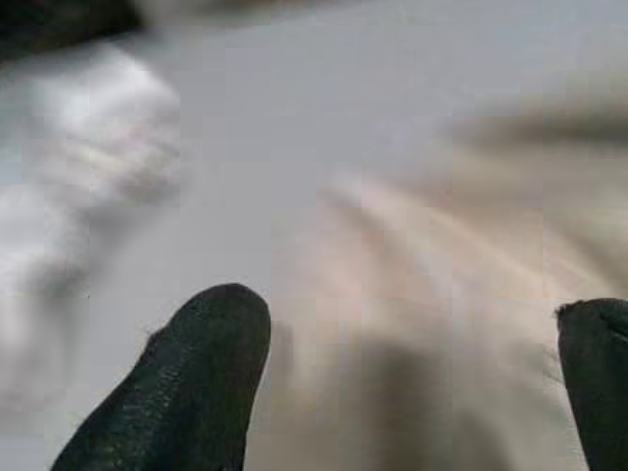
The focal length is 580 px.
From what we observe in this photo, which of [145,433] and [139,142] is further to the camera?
[139,142]

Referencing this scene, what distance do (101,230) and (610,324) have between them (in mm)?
277

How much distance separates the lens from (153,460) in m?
0.06

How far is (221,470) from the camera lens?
0.242ft

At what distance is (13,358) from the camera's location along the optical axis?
25.9 centimetres

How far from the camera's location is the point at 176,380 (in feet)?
0.23

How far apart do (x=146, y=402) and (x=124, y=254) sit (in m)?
0.27

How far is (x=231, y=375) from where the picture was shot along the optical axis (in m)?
0.08

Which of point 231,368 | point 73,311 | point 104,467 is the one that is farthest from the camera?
point 73,311

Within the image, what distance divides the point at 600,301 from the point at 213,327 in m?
0.06

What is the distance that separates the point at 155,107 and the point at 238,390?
0.34 metres

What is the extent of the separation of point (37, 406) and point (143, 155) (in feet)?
0.51

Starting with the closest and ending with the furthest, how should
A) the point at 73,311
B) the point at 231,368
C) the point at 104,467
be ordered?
the point at 104,467
the point at 231,368
the point at 73,311

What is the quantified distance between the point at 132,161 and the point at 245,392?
286mm

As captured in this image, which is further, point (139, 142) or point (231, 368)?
point (139, 142)

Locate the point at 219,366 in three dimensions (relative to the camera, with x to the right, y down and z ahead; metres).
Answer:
(-0.012, 0.017, 0.076)

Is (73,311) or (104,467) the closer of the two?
(104,467)

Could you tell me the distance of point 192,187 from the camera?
1.157ft

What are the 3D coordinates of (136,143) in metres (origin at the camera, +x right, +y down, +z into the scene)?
(-0.103, -0.052, 0.352)

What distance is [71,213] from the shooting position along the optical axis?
0.31 m

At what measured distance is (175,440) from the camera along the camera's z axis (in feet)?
0.21

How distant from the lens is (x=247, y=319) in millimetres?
92

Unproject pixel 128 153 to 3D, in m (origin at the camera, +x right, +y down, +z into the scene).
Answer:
(-0.106, -0.046, 0.347)
